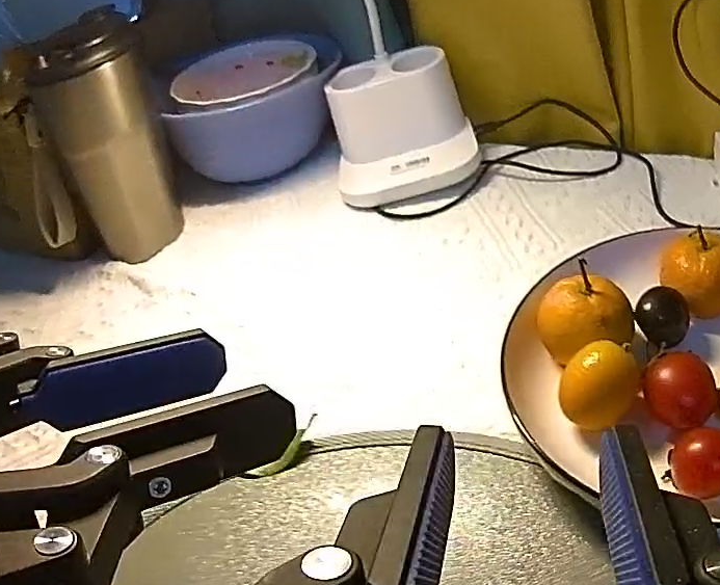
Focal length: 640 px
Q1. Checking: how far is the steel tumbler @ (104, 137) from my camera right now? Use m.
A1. 0.392 m

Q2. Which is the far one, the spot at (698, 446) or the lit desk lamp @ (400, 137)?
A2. The lit desk lamp @ (400, 137)

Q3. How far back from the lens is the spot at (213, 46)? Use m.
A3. 0.569 m

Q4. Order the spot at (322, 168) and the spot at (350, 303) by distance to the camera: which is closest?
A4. The spot at (350, 303)

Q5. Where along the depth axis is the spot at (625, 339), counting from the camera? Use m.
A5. 0.262 m

